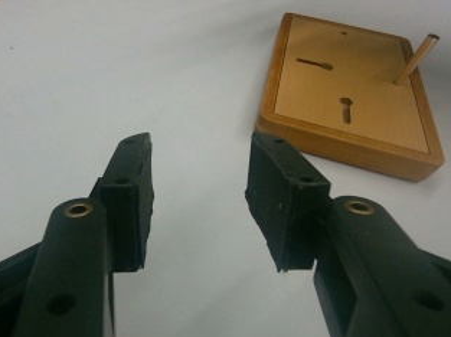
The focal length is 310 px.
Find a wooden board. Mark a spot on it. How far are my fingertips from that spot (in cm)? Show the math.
Where the fingertips would meet: pixel (195, 159), depth ≈ 10.8 cm
Wooden board: pixel (353, 118), depth ≈ 23.2 cm
Forward = object depth - fingertip depth = 23.2 - 10.8 = 12.4 cm
Right of the fingertips ≈ 12.3 cm
Down from the fingertips ≈ -3.6 cm
Distance = √(forward² + right² + down²) = √(12.4² + 12.3² + (-3.6)²) = 17.8 cm
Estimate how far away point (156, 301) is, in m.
0.157
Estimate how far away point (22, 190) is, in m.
0.192
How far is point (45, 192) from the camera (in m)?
0.193
